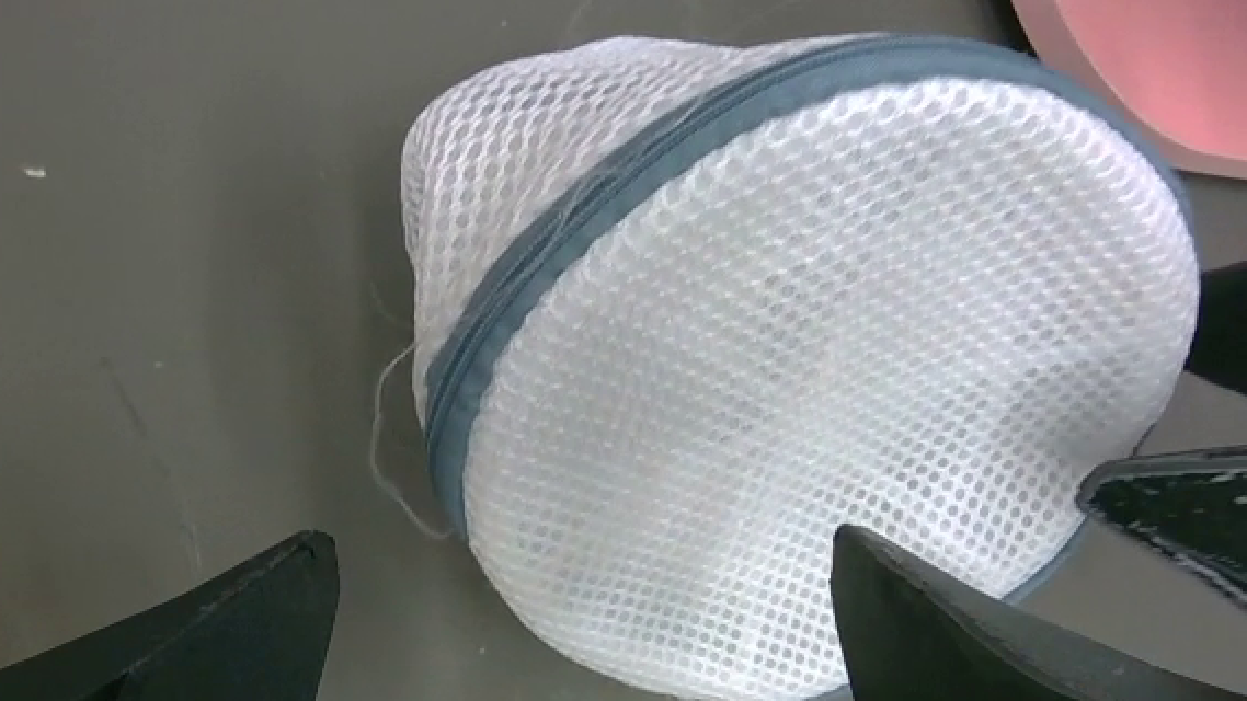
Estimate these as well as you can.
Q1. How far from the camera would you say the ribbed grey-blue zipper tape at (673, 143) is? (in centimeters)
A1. The ribbed grey-blue zipper tape at (673, 143) sits about 13.4 centimeters away.

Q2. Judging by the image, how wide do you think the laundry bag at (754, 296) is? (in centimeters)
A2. 15.8 centimeters or so.

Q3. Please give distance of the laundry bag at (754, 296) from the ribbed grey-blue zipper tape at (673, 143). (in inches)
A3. Roughly 1.3 inches.

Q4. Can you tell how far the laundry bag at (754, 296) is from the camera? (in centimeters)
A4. Around 15.1 centimeters.

